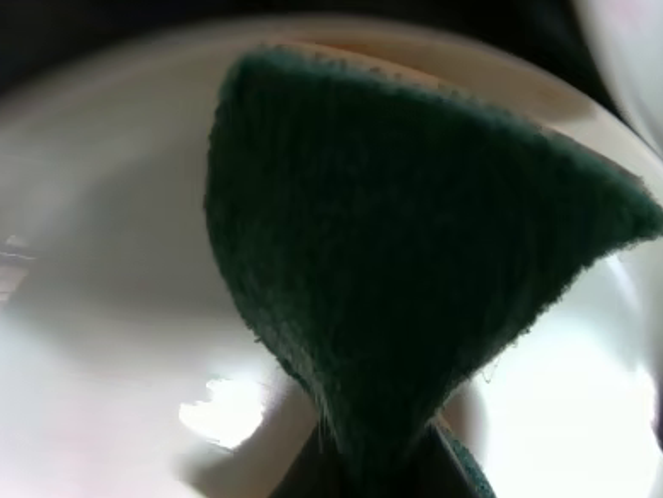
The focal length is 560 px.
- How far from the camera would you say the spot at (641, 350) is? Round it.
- About 13 cm from the camera.
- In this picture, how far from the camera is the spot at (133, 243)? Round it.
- Around 11 cm.
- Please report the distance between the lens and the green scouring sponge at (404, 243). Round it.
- 7 cm or so.
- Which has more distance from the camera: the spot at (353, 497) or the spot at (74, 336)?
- It's the spot at (74, 336).
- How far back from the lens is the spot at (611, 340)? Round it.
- Maybe 13 cm.
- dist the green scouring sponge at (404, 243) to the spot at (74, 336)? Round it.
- roughly 7 cm
